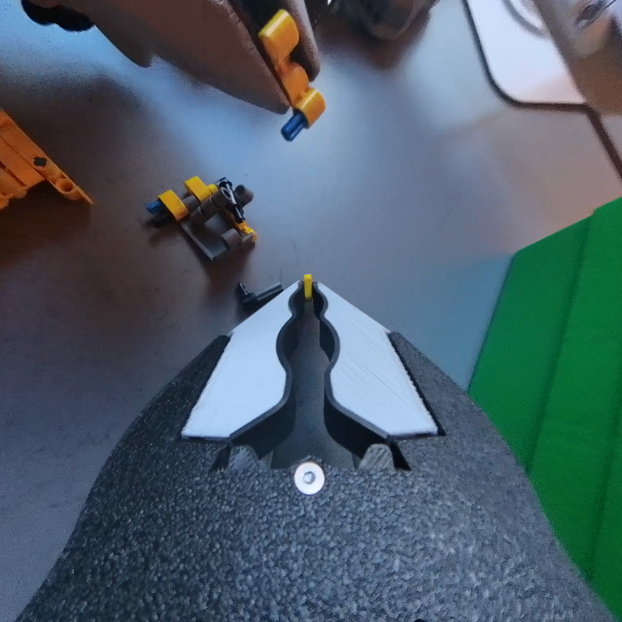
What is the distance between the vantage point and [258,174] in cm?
16.2

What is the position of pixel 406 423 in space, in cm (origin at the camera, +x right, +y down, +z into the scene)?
(2.4, 2.9, 6.6)

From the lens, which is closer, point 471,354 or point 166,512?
point 166,512

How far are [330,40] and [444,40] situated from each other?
0.110m

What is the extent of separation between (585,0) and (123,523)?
12.07 inches

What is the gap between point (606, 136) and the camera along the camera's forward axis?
0.261m

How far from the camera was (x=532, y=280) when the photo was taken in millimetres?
171

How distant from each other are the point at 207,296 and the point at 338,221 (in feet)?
0.309

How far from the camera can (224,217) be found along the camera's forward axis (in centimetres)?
14.9

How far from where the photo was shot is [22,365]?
0.118 meters

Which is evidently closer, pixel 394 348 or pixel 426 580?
pixel 426 580

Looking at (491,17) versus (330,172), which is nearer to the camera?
(330,172)

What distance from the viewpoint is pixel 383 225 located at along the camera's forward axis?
17.9cm

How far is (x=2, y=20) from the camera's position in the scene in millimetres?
139

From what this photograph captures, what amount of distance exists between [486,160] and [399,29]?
11.7 cm

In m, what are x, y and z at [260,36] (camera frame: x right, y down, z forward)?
(-0.013, -0.071, 0.067)

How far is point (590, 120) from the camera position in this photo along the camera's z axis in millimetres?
259

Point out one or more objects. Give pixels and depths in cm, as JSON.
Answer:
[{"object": "grey bench", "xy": [387, 215], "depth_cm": 18.1}]
